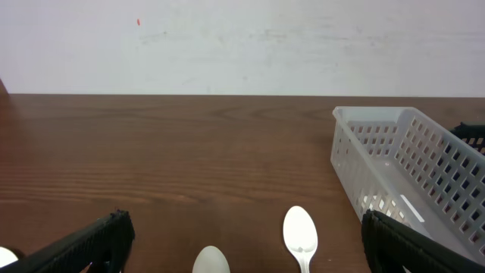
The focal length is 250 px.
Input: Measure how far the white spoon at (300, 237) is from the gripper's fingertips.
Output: Approx. 19.9 centimetres
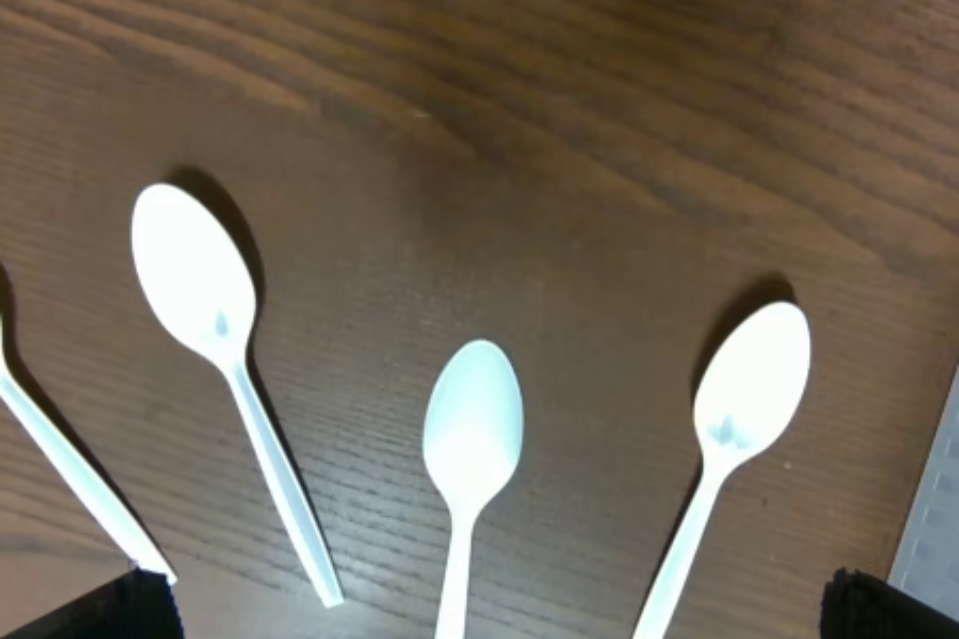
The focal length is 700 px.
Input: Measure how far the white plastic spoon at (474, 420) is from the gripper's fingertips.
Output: Approx. 16.6 centimetres
